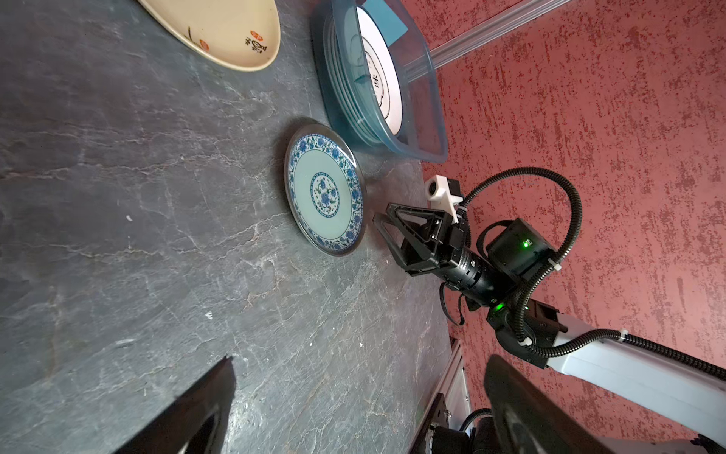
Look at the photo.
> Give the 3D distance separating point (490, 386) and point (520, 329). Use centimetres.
approx. 26.9 centimetres
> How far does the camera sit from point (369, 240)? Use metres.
approx. 0.402 metres
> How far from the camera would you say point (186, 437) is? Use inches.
approx. 2.7 inches
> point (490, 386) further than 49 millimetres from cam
yes
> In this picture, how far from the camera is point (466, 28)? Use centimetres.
approx. 62.8 centimetres
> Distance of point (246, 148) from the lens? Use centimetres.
approx. 23.9 centimetres
